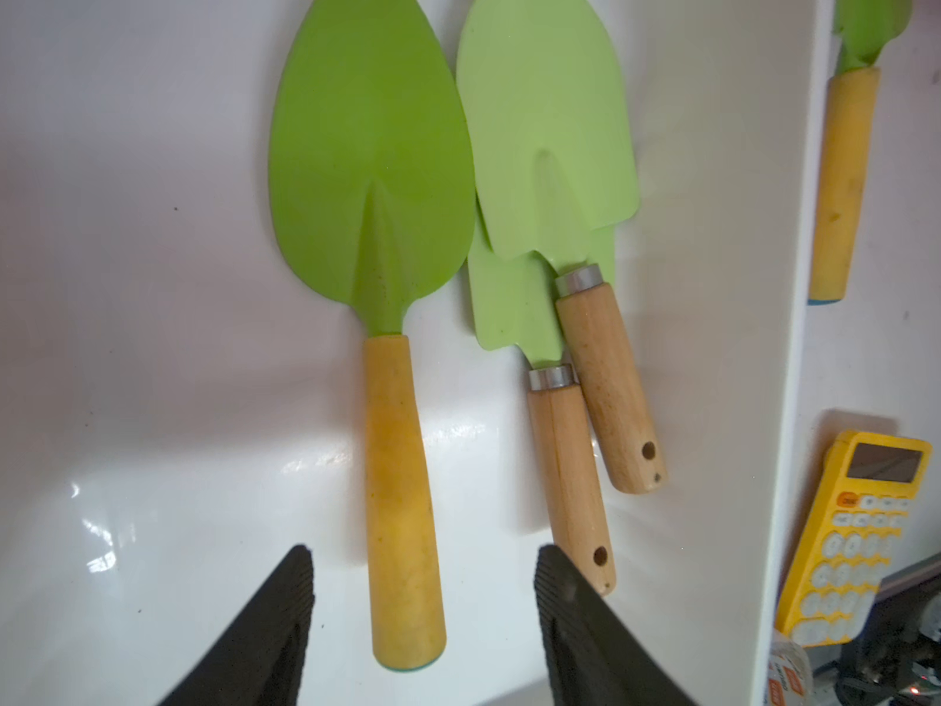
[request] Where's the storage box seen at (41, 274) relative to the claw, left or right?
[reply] left
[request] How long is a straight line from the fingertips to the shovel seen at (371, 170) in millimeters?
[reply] around 116 millimetres
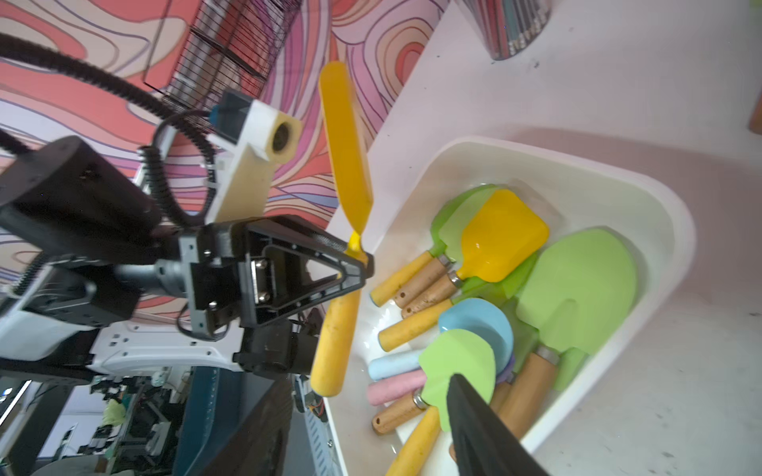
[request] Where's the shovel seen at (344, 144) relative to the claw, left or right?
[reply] left
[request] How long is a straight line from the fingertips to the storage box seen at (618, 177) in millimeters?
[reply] around 211 millimetres
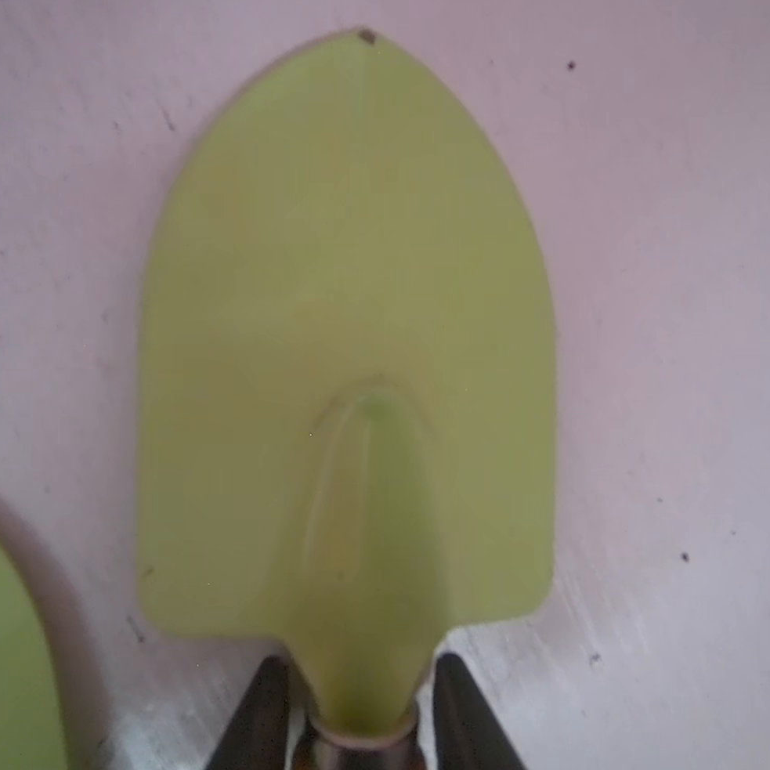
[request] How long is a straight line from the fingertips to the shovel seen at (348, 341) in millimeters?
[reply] around 58 millimetres
